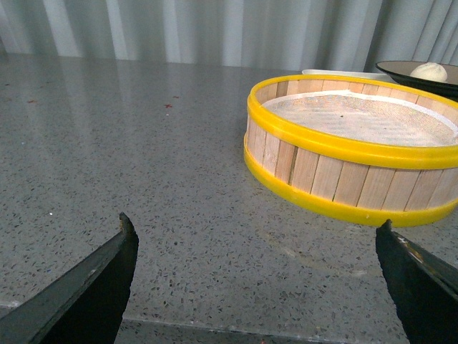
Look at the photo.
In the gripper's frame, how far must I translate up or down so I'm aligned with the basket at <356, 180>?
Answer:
Move 3.7 centimeters down.
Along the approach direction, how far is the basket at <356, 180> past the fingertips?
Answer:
About 10.0 centimeters, forward only.
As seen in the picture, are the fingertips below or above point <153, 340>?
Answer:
In the picture, the fingertips are above point <153, 340>.
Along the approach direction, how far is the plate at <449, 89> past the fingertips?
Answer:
About 28.0 centimeters, forward only.
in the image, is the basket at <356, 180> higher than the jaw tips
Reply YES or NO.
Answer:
YES.
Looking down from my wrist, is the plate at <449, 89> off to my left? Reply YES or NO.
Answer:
NO
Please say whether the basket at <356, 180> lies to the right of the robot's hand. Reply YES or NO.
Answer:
YES
